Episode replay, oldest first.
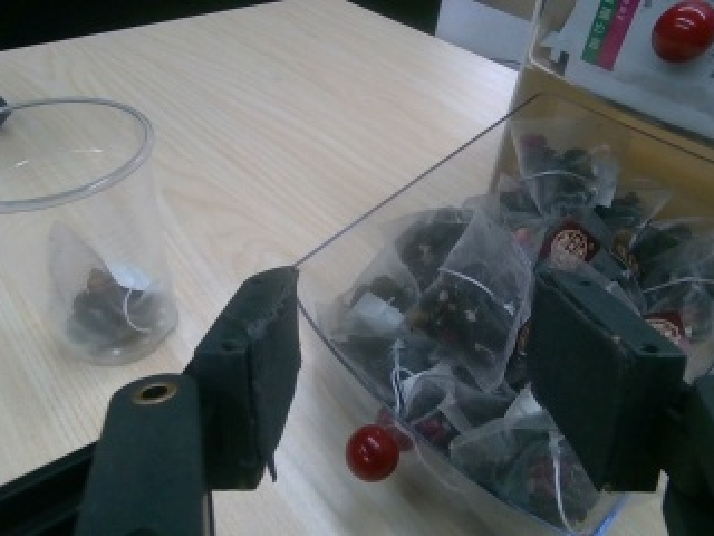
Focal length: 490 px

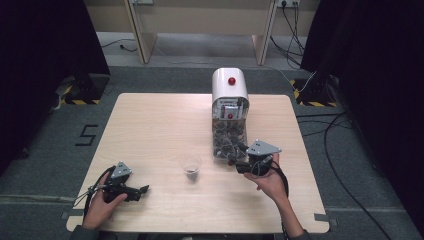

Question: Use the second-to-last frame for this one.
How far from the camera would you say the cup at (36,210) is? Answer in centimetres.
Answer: 14.2

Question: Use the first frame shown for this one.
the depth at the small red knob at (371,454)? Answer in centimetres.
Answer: 15.4

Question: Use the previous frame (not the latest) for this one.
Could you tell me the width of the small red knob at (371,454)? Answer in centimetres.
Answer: 1.7

